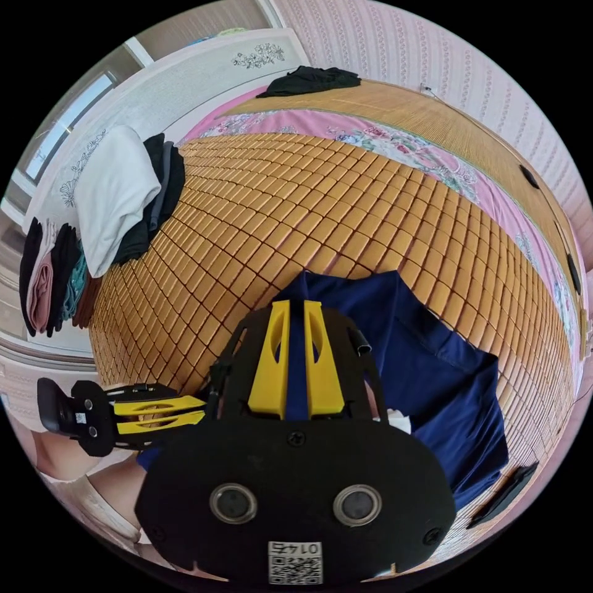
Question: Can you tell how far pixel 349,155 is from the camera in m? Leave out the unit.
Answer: 0.235

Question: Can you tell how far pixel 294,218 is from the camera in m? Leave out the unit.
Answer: 0.217

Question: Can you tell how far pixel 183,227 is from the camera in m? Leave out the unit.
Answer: 0.259

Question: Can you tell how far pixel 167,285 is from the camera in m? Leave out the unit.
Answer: 0.235

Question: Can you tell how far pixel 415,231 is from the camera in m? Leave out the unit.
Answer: 0.182

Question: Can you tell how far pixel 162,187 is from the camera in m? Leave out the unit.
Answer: 0.256

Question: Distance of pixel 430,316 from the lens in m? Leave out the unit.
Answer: 0.144

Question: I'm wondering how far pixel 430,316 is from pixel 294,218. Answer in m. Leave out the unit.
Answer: 0.201

